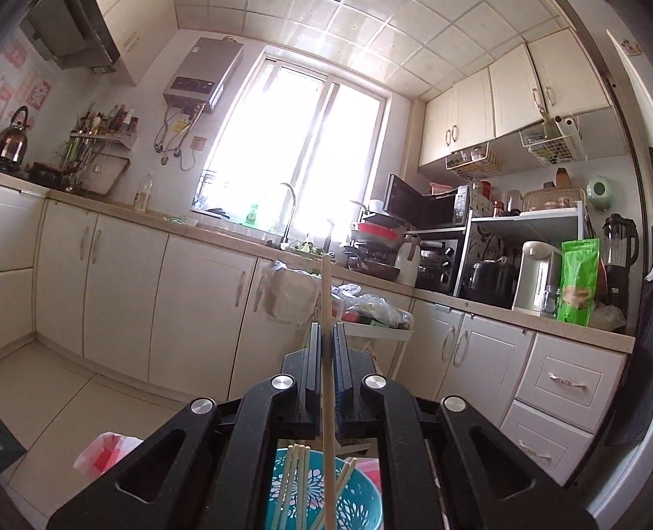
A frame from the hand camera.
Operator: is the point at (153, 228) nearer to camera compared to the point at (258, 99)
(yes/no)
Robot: Yes
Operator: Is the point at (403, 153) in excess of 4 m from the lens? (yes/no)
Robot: No
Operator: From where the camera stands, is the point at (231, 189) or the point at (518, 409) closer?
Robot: The point at (518, 409)
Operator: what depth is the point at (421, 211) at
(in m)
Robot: 1.60 m
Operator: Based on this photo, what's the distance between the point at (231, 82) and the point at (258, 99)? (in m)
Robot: 0.25 m
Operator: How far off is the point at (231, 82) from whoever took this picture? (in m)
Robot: 1.34 m
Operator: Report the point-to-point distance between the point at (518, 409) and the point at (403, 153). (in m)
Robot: 1.76 m
